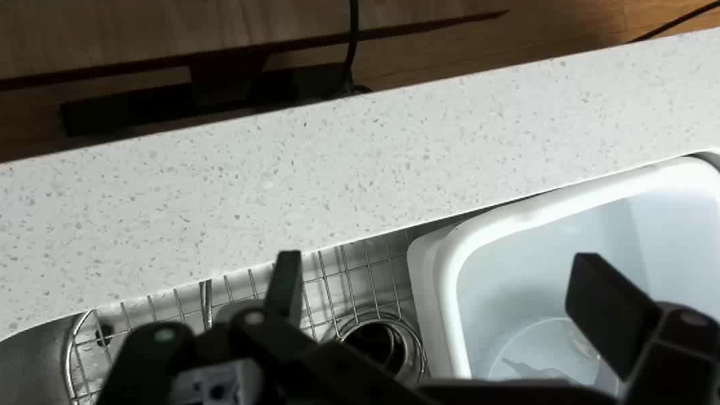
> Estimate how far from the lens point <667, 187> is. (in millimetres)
Roughly 456 mm
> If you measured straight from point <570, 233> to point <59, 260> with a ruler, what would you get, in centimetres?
Roughly 56.8 cm
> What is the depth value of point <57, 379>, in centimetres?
Roughly 49.3 cm
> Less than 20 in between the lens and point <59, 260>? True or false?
True
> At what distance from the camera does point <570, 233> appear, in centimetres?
Roughly 64.2 cm
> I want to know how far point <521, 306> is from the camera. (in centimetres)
Roughly 63.3 cm
